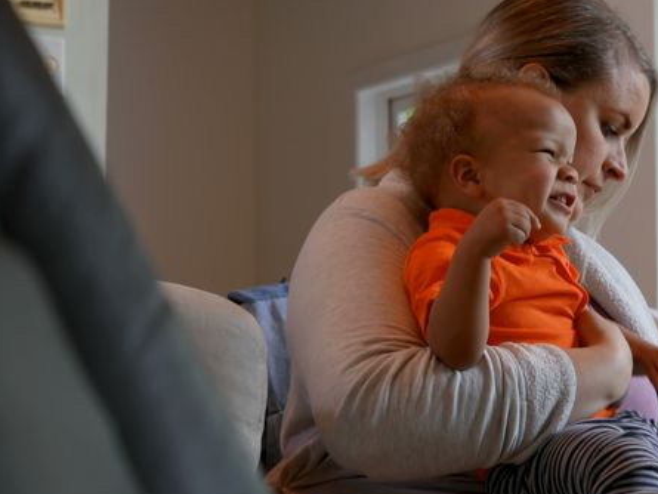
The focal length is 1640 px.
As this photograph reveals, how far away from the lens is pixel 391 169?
183cm

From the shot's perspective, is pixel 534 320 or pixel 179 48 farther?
pixel 179 48

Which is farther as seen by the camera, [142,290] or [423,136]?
[423,136]

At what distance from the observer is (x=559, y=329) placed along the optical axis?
1.64 metres

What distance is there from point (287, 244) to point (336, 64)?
98cm

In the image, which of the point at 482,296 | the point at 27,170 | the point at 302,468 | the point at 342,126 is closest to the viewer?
the point at 27,170

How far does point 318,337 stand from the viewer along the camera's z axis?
4.69ft

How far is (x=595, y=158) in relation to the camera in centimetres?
175

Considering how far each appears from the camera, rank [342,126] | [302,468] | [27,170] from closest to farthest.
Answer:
[27,170] → [302,468] → [342,126]

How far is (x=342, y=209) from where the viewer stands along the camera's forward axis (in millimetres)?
1600

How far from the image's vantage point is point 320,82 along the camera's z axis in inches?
290

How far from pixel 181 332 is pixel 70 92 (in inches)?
164

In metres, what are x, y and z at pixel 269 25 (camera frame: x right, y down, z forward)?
(-0.28, -1.07, 8.02)

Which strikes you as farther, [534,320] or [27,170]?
[534,320]

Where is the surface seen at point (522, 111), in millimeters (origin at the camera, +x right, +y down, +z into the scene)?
(190, -133, 1602)

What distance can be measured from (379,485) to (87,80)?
3140 mm

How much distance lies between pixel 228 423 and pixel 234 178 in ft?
25.7

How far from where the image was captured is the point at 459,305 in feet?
4.41

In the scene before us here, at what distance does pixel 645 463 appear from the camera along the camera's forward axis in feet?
4.42

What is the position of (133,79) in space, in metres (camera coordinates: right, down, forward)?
(-0.94, -0.81, 8.09)

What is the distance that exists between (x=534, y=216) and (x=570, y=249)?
36cm

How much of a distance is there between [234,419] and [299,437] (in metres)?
0.08

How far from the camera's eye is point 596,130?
68.7 inches
